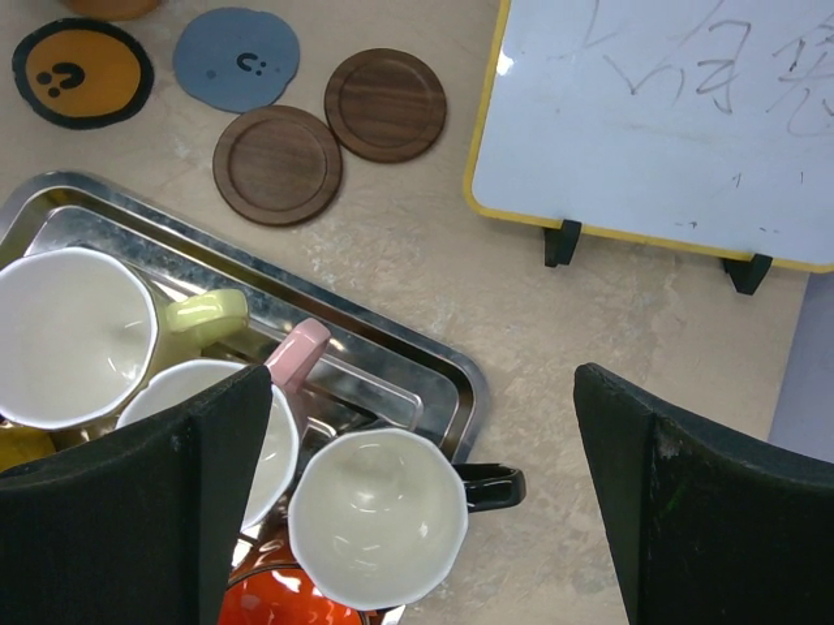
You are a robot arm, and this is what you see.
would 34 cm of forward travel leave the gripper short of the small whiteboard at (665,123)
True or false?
False.

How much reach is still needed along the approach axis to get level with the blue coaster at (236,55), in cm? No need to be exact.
30 cm forward.

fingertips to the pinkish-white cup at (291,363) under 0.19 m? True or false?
True.

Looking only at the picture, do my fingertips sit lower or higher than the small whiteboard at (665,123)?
In the picture, the fingertips appear lower than the small whiteboard at (665,123).

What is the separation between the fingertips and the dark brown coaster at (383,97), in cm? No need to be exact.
It measures 29 cm.

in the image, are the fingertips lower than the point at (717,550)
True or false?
False.

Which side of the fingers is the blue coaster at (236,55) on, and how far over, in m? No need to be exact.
0.14 m left, approximately.

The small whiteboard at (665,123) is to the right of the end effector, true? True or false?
True.

